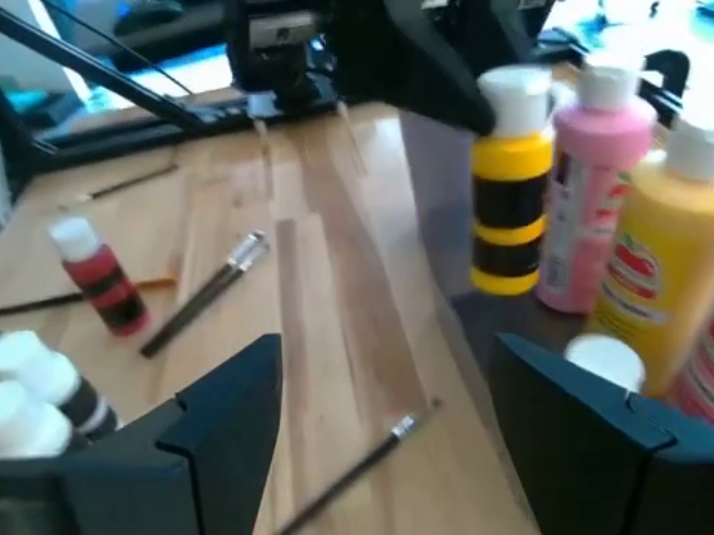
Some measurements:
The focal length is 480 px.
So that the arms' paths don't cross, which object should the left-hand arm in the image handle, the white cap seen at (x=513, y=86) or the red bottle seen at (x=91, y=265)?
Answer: The red bottle.
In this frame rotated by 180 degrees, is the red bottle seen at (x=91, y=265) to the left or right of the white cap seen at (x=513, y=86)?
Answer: Right.
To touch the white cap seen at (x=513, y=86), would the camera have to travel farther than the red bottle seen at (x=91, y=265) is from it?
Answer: No.
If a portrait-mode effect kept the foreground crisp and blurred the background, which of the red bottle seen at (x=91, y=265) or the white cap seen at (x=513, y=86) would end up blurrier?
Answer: The red bottle.
